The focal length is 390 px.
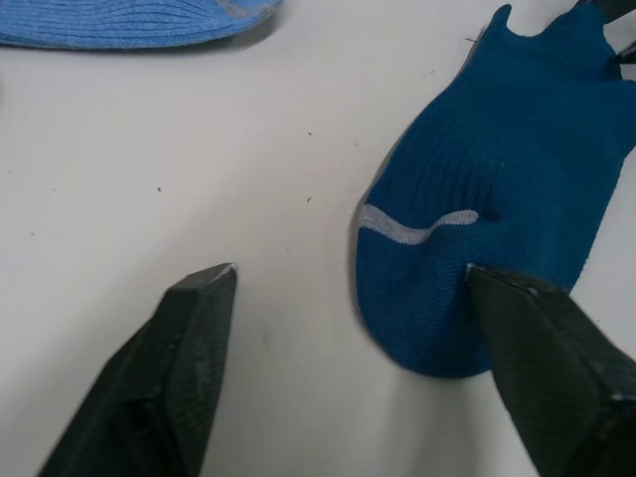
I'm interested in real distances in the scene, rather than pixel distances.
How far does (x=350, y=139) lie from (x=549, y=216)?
0.07 m

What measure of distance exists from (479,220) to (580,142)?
7.2 cm

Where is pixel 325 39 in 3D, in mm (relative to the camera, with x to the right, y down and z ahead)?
(4, -86, 169)

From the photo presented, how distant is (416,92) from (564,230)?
77 millimetres

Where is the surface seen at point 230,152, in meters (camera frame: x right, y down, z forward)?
(-0.027, -0.027, 0.123)

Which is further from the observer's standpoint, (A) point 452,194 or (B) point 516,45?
(B) point 516,45

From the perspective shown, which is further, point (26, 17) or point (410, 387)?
point (26, 17)

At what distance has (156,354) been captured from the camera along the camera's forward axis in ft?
0.20

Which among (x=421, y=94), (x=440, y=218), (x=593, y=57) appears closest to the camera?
(x=440, y=218)

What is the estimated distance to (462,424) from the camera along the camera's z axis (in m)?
0.10

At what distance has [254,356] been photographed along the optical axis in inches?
3.67

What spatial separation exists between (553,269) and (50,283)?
0.13 m

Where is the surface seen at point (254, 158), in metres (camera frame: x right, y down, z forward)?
(-0.020, -0.025, 0.124)

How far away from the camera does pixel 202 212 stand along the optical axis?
110mm

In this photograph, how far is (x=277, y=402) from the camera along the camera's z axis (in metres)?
0.09

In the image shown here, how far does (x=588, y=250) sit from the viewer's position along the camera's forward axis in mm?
125

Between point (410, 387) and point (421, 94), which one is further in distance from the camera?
point (421, 94)

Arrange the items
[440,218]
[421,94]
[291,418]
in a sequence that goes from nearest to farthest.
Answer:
[291,418], [440,218], [421,94]

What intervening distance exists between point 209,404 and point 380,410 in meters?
0.04

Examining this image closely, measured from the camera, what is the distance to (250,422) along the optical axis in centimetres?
8.5

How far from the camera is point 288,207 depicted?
11.7cm

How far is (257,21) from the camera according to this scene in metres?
0.15

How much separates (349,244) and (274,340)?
35 millimetres
